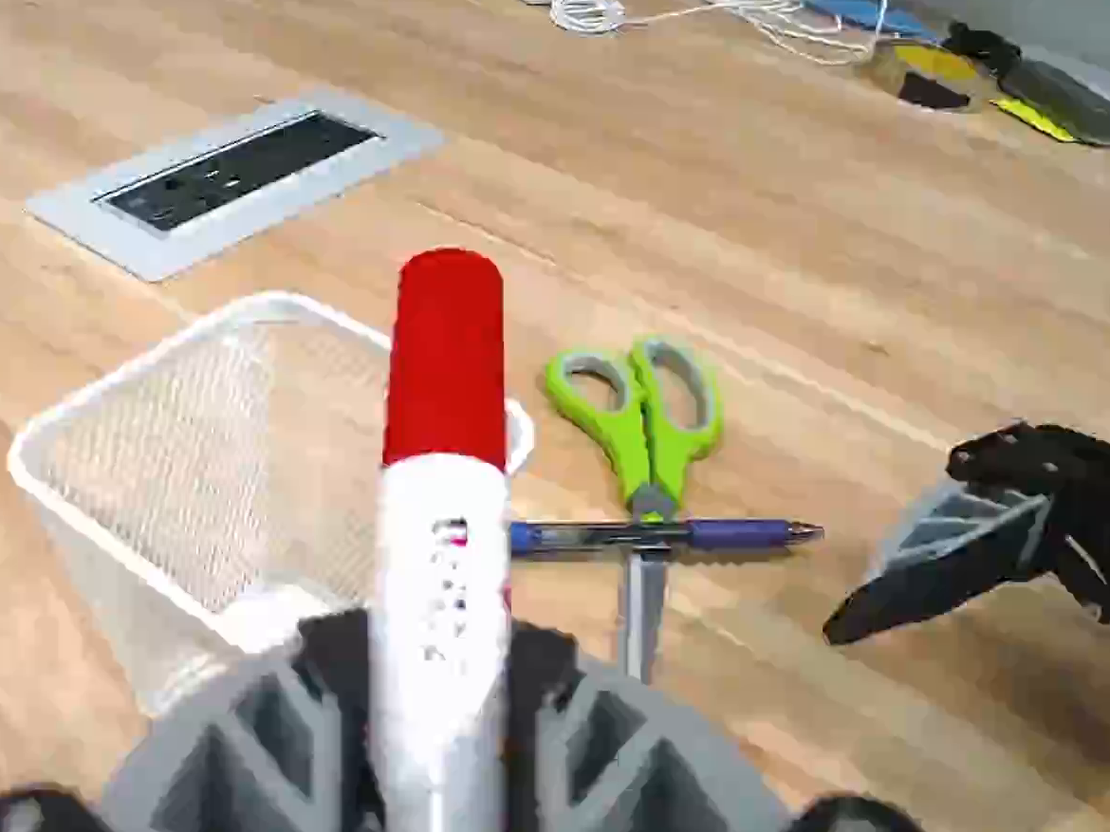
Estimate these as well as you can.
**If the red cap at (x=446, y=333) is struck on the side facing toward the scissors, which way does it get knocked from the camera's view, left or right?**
left

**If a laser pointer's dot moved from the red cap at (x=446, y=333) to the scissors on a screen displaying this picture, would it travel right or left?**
right

